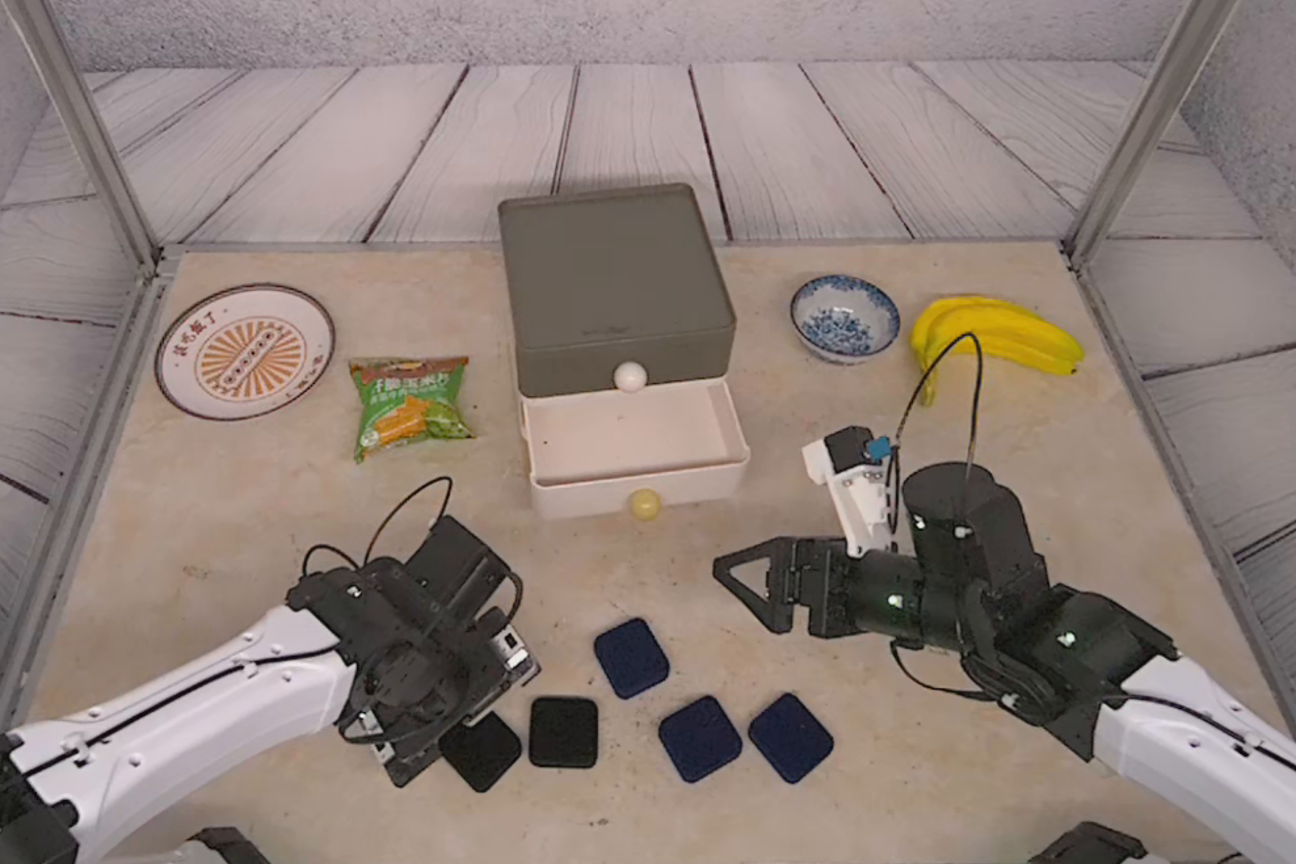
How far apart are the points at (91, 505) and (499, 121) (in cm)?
60.2
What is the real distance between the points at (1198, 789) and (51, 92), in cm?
114.3
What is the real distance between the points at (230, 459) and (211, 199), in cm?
35.2
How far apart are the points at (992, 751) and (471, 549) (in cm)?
51.1
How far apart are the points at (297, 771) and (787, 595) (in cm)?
45.6
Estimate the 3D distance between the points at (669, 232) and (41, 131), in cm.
67.5
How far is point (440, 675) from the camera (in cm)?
70.1
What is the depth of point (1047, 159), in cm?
118.2
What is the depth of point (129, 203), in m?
1.202
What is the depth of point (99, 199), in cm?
117.1
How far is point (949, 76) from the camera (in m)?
1.096
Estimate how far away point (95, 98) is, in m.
1.105
